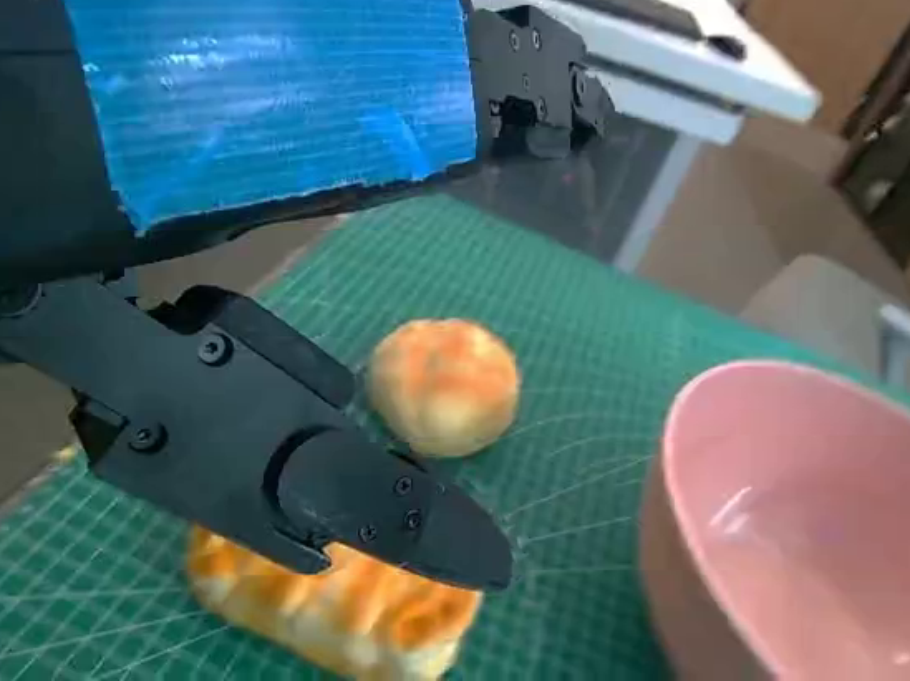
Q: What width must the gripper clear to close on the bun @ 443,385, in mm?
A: around 77 millimetres
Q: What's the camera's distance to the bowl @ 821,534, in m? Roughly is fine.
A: around 0.33 metres
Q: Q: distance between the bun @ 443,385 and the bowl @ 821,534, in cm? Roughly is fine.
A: around 21 centimetres
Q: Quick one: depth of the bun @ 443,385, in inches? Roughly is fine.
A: around 12 inches
